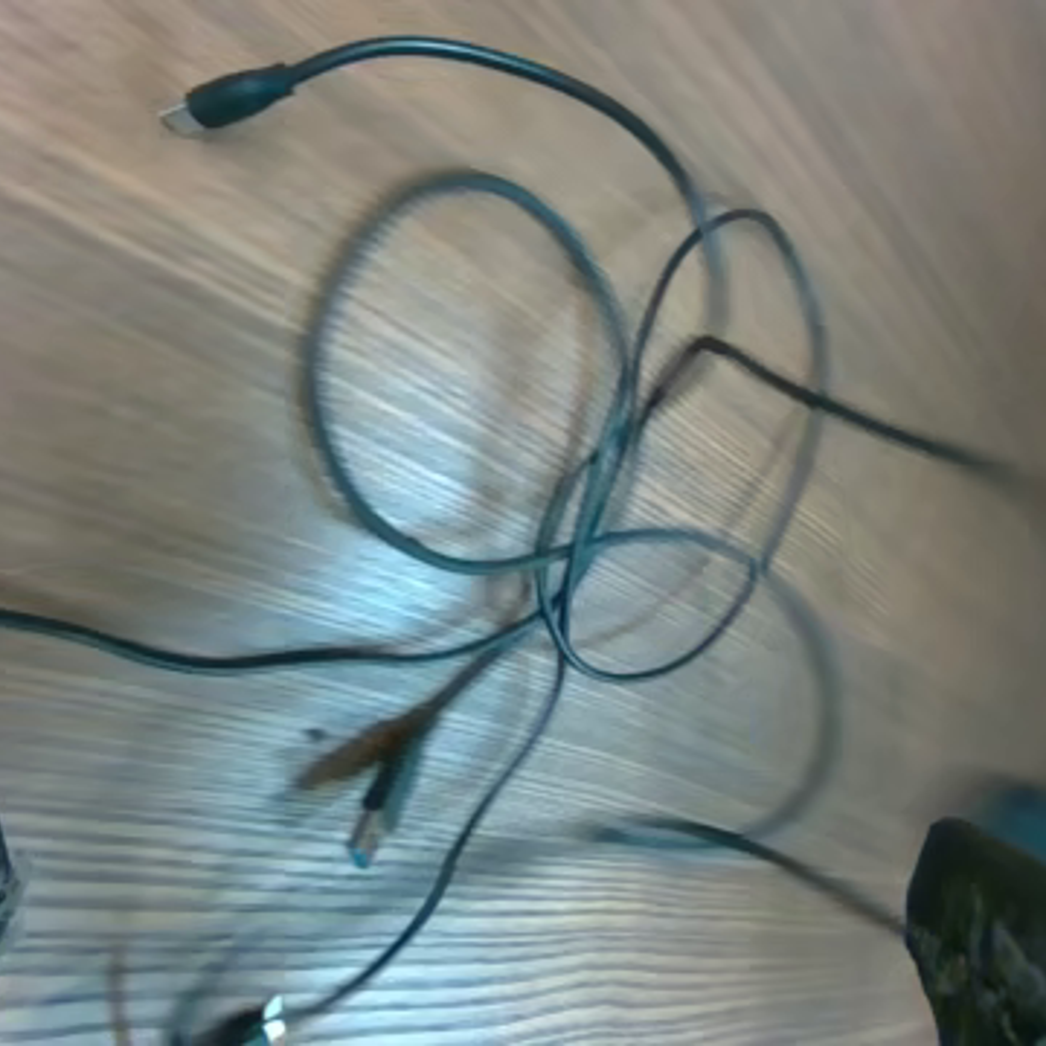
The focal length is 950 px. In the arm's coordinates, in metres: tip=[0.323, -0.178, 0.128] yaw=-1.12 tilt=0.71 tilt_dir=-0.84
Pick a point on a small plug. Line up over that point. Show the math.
Small plug: at (228, 100)
Spot straight below the gripper: (45, 539)
Error right in the picture ≈ 0.045 m
Error up in the picture ≈ 0.090 m
Picture right, in the arm's axes = (cos(yaw), sin(yaw)) = (cos(-1.12), sin(-1.12)) = (0.436, -0.900)
Picture up, in the arm's axes = (-sin(yaw), cos(yaw)) = (0.900, 0.436)
Move = error right × picture right + error up × picture up = 0.045 × (0.436, -0.900) + 0.090 × (0.900, 0.436) = (0.101, -0.001) m
Goal = tip + move = (0.323, -0.178) + (0.101, -0.001) = (0.424, -0.179) m
Distance to move = √(0.101² + (-0.001)²) = 0.101 m
Already lined up (within 0.02 m)? 0.101 ≥ 0.02, so no
